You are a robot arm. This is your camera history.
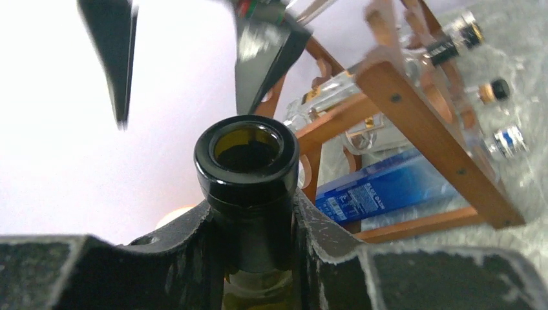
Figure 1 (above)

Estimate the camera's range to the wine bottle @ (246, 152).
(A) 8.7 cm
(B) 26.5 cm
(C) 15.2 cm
A
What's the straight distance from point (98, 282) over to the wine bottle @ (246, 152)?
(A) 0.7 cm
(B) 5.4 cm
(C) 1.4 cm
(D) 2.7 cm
B
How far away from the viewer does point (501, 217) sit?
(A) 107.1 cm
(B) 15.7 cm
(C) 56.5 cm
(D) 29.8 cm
D
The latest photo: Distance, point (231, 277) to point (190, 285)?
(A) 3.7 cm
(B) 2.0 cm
A
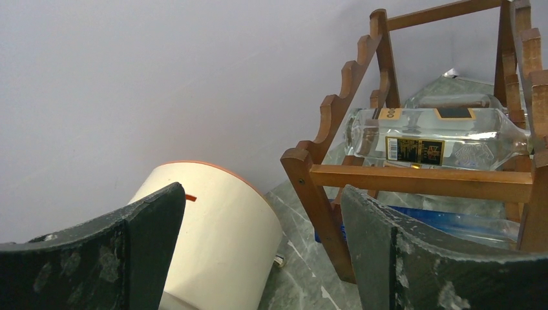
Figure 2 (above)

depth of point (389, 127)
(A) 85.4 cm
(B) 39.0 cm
B
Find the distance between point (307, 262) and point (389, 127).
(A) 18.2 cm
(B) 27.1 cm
B
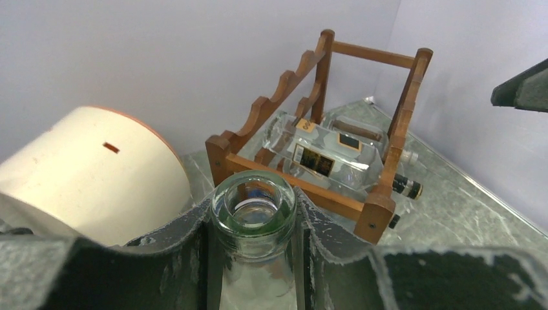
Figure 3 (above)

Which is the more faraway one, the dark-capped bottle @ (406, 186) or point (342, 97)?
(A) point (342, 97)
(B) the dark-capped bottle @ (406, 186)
A
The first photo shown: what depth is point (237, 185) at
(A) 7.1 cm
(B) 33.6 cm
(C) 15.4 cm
A
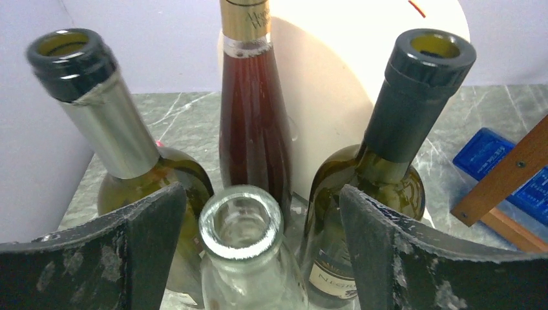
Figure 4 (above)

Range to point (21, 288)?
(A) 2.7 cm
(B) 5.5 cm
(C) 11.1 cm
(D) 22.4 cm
B
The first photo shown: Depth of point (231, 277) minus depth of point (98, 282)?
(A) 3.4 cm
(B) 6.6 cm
B
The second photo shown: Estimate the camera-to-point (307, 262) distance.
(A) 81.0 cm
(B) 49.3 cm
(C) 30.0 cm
B
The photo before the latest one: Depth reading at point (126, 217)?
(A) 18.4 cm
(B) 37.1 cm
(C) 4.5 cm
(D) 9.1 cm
B
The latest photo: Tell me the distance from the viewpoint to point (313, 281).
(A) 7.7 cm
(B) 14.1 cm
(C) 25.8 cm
C
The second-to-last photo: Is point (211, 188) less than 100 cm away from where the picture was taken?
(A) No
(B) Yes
B
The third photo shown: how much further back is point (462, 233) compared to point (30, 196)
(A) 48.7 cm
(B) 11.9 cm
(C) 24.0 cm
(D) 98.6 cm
C
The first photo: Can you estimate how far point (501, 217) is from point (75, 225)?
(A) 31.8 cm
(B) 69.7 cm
B
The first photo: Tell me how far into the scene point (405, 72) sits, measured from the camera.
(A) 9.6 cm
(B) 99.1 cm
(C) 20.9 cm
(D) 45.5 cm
C
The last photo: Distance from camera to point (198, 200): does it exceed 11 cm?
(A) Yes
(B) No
A
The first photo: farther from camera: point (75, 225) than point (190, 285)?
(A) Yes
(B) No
A
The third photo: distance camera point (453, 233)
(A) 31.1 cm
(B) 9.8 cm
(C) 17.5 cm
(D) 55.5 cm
D
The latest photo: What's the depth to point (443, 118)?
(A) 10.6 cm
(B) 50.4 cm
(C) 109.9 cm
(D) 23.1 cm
B
